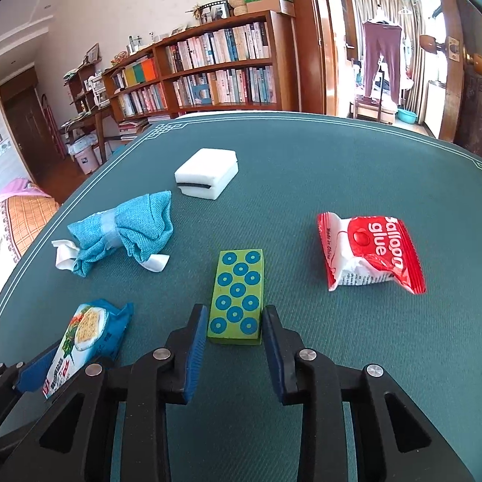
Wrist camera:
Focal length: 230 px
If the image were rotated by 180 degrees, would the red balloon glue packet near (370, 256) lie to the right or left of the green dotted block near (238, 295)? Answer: Left
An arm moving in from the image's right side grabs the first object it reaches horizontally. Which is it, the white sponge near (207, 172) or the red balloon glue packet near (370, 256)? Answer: The red balloon glue packet
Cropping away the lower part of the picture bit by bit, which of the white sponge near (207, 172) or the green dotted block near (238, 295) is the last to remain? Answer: The white sponge
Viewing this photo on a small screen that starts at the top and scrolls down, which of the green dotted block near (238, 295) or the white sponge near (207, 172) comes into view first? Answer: The white sponge
